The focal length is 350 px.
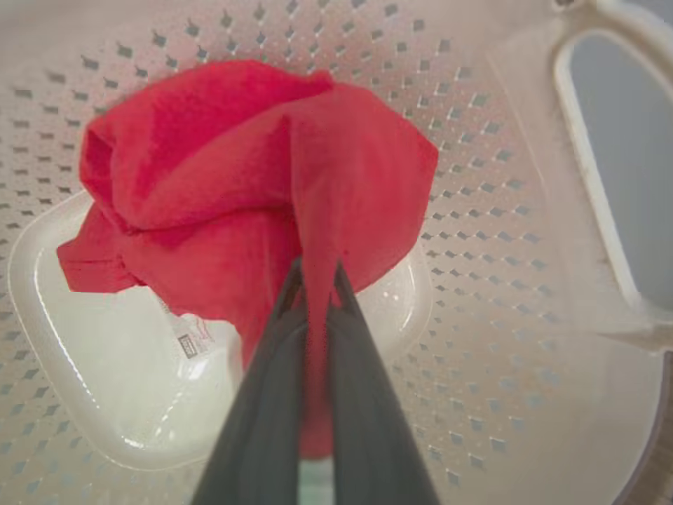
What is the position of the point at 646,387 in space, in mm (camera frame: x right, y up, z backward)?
(123, -54, -137)

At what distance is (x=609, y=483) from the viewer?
0.442 ft

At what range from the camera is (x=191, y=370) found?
0.25m

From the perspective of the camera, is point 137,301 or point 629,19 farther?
point 137,301

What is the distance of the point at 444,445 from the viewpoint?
0.601ft

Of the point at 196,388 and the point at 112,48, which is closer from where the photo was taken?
the point at 112,48

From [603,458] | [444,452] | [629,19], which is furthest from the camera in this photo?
[444,452]

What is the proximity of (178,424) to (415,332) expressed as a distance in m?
0.19

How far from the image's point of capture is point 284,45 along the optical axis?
149 millimetres

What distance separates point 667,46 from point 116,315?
0.30 m

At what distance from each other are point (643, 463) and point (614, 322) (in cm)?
5.4

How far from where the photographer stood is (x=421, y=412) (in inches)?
8.27

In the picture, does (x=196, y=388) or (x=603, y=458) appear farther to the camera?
(x=196, y=388)

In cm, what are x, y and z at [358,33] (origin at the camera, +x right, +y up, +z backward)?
(1.0, 9.8, -15.2)

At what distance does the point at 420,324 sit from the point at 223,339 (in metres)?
0.15

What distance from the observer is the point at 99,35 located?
109mm

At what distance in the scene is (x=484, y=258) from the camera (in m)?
0.22

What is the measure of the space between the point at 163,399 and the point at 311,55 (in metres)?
0.24

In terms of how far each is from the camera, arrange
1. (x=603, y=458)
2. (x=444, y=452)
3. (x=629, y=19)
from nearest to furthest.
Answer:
(x=629, y=19) → (x=603, y=458) → (x=444, y=452)

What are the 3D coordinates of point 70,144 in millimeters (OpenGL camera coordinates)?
(-126, 51, -155)

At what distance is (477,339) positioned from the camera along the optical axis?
0.741 feet

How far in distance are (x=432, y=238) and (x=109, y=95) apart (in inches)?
8.32

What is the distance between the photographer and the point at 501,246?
20.1cm
